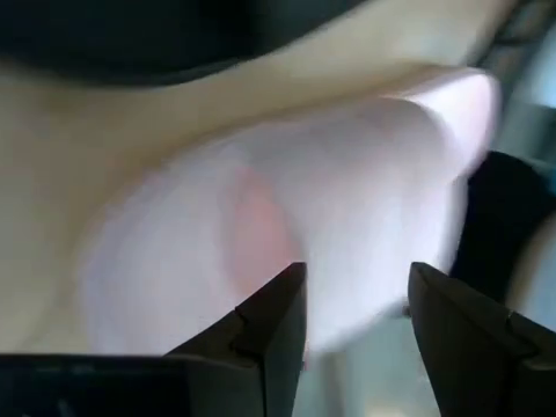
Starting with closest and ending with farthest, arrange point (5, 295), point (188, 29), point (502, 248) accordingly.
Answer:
point (188, 29), point (5, 295), point (502, 248)

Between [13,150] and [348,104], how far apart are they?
0.127m

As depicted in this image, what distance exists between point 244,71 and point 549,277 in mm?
537

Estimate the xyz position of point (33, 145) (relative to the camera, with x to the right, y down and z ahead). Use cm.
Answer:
(-6.5, -1.7, 10.6)

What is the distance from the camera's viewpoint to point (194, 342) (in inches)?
2.47

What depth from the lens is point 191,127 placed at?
135 millimetres

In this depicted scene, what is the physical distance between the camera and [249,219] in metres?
0.134

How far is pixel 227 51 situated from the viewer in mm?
106

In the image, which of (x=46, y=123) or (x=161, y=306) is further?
(x=161, y=306)

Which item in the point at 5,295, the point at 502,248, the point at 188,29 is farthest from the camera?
the point at 502,248

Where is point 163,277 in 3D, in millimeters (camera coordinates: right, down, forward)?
(-39, 24, 132)

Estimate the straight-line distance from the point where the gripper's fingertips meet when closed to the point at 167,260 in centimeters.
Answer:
6.2

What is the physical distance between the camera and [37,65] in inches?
3.33

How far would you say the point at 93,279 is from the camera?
0.418 feet

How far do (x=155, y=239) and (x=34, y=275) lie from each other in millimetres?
36

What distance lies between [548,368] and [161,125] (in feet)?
0.396

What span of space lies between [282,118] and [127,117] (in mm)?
65

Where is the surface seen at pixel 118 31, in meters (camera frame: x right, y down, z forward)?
(-0.036, -0.040, 0.088)

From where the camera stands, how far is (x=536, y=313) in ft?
1.558

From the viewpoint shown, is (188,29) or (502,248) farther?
(502,248)

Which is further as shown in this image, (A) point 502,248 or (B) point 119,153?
(A) point 502,248

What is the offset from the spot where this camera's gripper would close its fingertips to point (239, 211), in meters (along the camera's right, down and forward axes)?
(-0.034, -0.019, 0.025)

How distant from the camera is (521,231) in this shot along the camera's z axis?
512 millimetres

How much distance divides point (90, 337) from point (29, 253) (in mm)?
38

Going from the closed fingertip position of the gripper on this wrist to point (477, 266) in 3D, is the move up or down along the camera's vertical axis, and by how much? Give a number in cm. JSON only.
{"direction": "down", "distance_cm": 6.3}

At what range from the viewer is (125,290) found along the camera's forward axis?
0.130 meters

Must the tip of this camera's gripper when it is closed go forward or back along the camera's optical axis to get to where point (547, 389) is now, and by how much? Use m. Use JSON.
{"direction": "back", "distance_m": 0.064}
